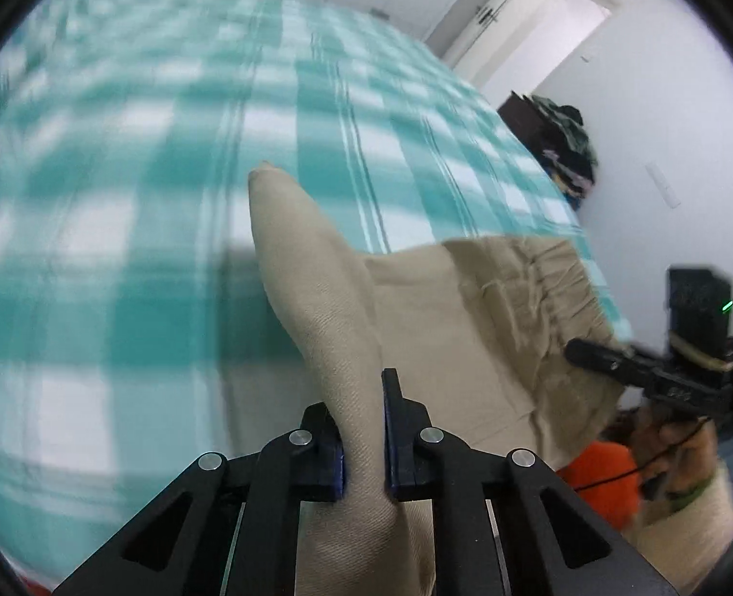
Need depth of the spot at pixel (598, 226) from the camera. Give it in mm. 1519 mm
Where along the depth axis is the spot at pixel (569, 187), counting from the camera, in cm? 146.7 cm
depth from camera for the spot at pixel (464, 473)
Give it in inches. 2.4 in
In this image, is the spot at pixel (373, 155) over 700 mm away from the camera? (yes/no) no
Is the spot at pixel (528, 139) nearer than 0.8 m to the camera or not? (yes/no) no
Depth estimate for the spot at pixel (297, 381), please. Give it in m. 0.220 m
